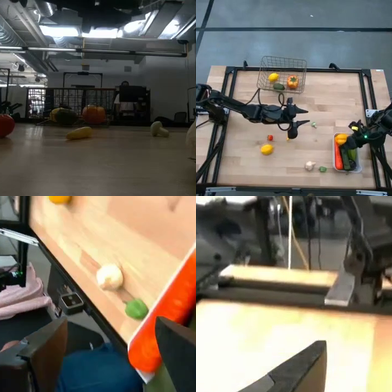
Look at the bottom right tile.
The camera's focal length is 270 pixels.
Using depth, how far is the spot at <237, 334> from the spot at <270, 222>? 180.7 cm.
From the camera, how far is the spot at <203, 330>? 54.0 cm.
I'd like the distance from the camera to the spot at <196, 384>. 42.7 cm.
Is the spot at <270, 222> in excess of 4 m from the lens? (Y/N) N.
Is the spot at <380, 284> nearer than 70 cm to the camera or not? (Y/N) Y.
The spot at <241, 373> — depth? 43.1 cm.
